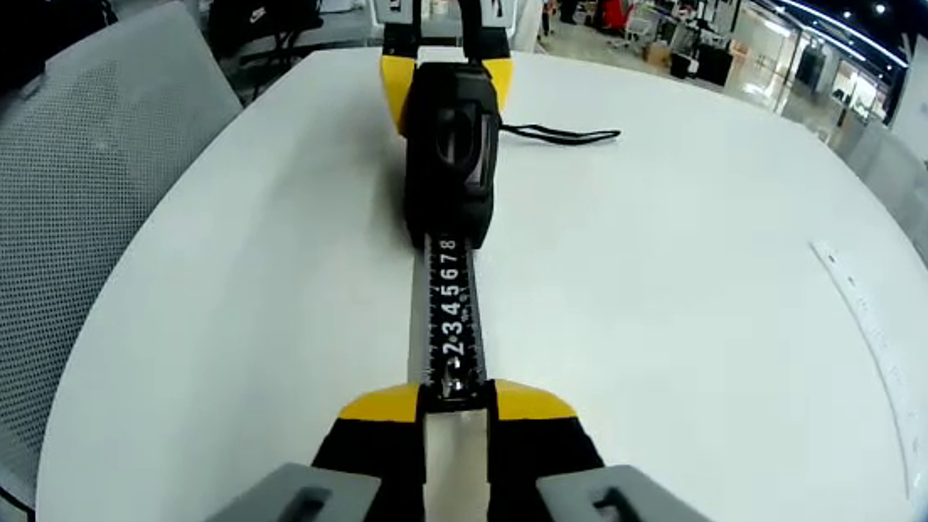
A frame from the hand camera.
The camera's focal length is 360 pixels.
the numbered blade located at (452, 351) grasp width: 2 cm
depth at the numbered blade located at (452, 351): 13 cm
